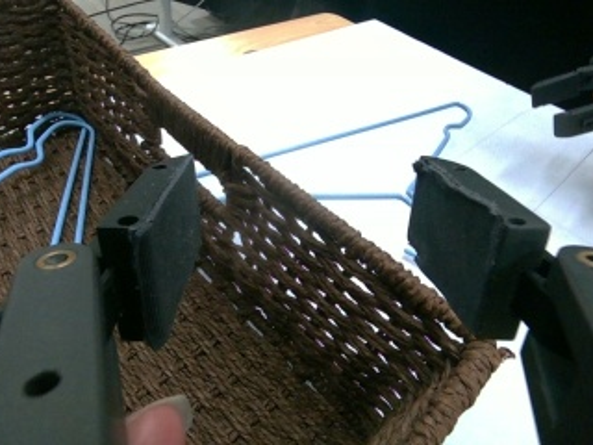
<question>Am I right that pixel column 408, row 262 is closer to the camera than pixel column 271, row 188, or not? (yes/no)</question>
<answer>no</answer>
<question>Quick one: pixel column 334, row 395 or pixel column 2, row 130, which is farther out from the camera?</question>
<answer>pixel column 2, row 130</answer>
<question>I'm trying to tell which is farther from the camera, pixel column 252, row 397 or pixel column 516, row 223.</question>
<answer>pixel column 252, row 397</answer>
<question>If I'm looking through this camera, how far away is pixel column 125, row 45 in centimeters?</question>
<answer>around 182 centimetres</answer>
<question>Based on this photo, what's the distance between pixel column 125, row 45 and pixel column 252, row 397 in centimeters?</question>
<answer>around 199 centimetres</answer>
